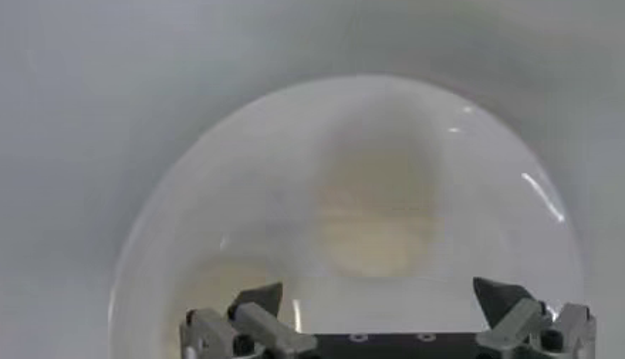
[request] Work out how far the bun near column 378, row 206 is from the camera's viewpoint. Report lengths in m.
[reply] 0.313 m.
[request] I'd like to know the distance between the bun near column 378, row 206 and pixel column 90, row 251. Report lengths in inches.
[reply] 7.1 in.
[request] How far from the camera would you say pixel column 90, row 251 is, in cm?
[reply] 29.3 cm.
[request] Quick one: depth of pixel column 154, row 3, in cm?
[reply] 29.8 cm.
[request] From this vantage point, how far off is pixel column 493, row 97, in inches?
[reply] 13.0 in.
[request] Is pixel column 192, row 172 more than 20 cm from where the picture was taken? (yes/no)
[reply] Yes.
